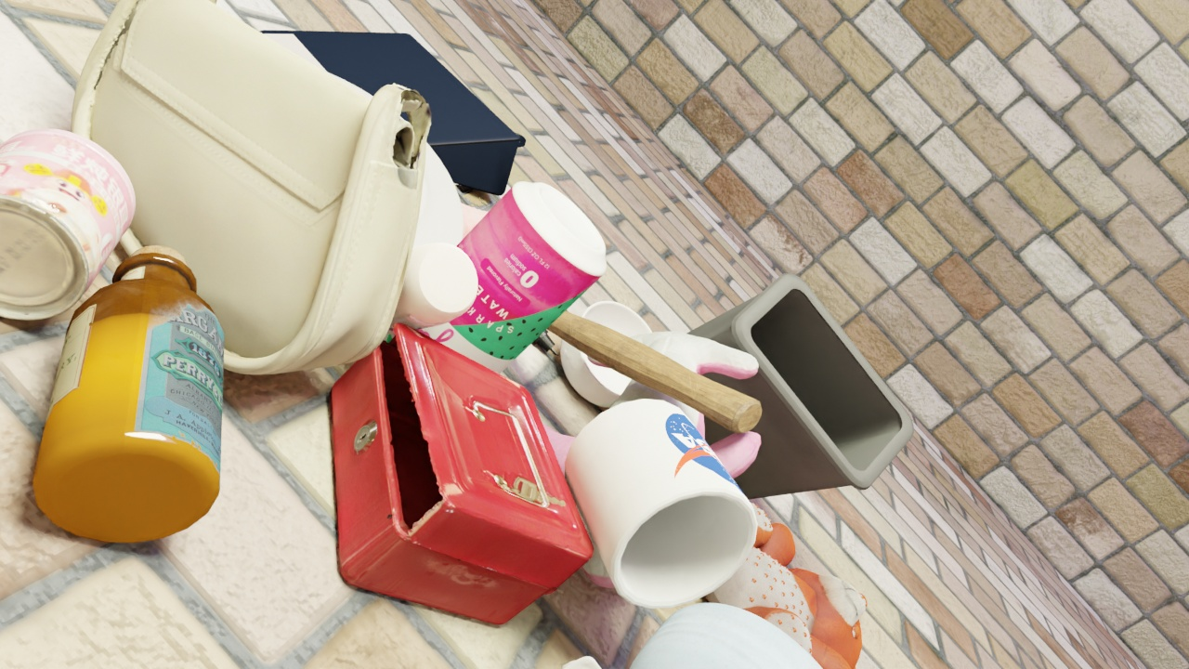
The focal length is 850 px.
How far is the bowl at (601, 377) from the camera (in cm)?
84.0
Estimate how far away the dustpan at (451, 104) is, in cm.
90.4
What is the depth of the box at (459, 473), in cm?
51.5
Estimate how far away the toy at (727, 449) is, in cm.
68.8
